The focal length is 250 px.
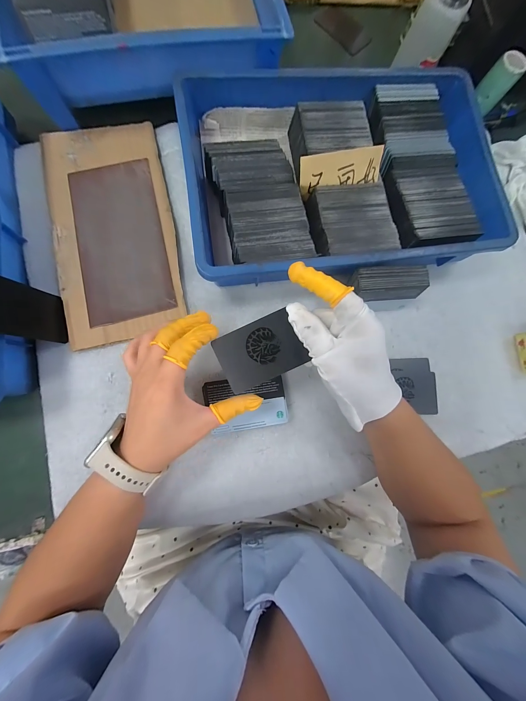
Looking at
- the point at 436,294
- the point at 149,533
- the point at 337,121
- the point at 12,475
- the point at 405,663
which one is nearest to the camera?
the point at 405,663

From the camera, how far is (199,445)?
0.936ft

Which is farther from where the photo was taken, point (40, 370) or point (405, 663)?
point (40, 370)

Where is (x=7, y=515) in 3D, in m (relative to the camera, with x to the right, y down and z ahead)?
(-0.264, 0.170, 0.257)

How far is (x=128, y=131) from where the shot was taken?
319mm

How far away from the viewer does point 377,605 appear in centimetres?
20.2

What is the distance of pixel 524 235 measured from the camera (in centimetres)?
36.4

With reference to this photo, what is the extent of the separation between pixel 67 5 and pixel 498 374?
64.6 centimetres

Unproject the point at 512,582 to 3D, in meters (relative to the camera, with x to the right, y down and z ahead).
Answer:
(0.189, 0.176, 0.189)

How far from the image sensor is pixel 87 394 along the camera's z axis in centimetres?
27.9

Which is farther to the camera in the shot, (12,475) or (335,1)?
(335,1)

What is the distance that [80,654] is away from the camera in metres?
0.186

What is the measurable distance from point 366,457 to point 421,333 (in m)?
0.176

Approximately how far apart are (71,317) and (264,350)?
0.740ft

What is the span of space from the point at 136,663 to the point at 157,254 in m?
0.360

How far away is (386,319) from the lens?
1.070ft

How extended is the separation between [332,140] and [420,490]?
1.300ft

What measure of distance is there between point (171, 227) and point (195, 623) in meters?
0.385

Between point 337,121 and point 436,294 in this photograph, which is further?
point 436,294

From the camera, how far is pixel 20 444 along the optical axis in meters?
0.264

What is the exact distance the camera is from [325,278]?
204 mm

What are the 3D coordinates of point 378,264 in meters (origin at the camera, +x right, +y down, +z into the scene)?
(0.127, -0.095, 0.275)

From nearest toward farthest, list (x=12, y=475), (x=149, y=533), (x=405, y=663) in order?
(x=405, y=663) < (x=12, y=475) < (x=149, y=533)
